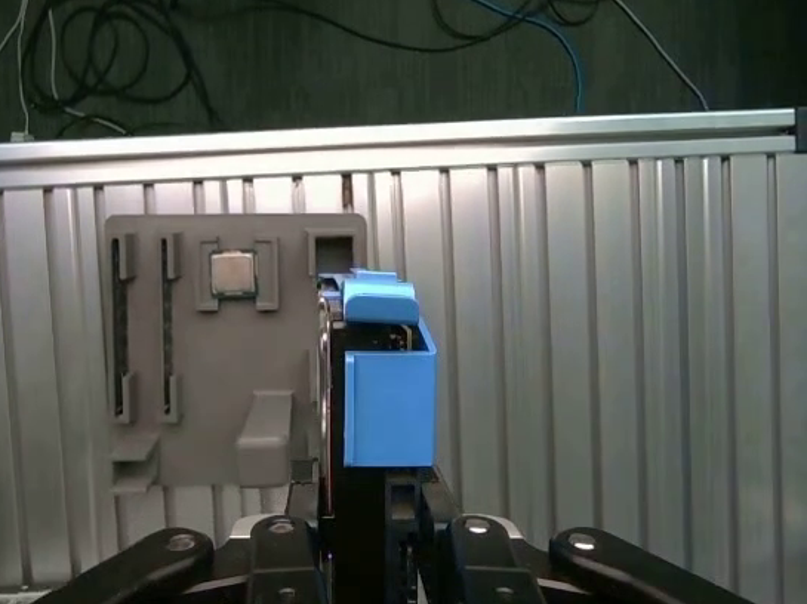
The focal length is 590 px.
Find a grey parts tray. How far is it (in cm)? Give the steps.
Pixel: (209, 302)
Endpoints: (233, 215), (237, 483)
Apparent span = √((237 - 233)² + (483 - 215)²) = 268 px
True span ≈ 21.8 cm
Distance from the camera = focal length · true span / apparent span = 590 · 21.8 / 268 = 48.0 cm
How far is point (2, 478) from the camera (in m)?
0.475
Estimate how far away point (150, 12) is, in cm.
128.9
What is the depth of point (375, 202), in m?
0.480
